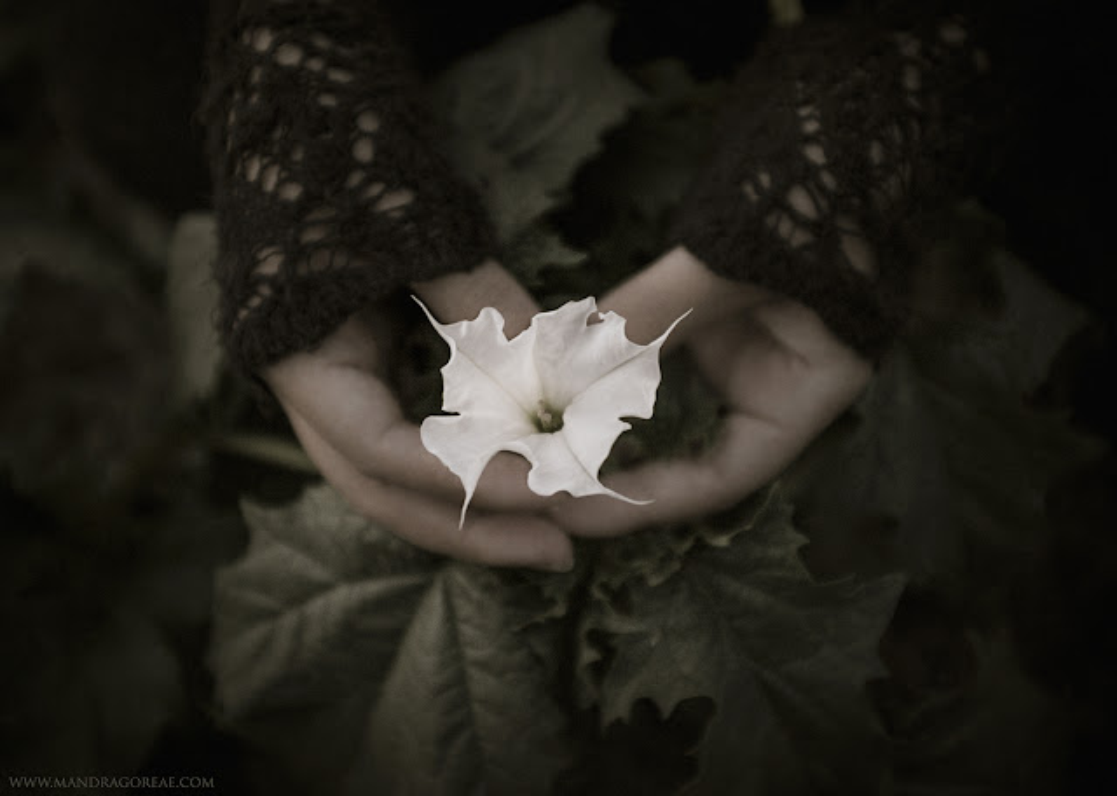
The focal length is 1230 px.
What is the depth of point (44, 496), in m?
0.519
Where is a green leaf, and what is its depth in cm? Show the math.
Position in the image: (384, 658)
Edge pixels: (217, 582), (566, 753)
Size in pixels = √((566 − 217)² + (753 − 582)²) = 389 px
Real size ≈ 14.5 cm
Depth = focal length × real size / size in pixels = 1230 × 14.5 / 389 = 45.8 cm
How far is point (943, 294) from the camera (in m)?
0.500
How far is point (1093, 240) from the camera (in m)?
0.528
